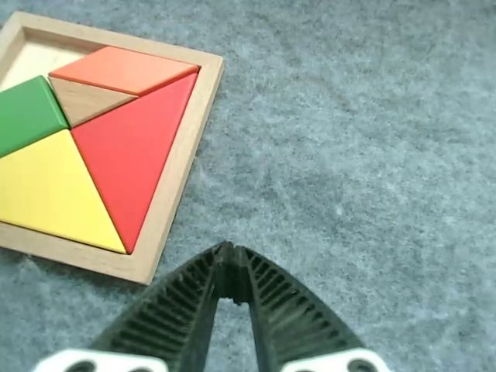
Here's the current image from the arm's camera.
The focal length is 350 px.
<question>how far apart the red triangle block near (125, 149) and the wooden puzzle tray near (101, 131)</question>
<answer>around 15 mm</answer>
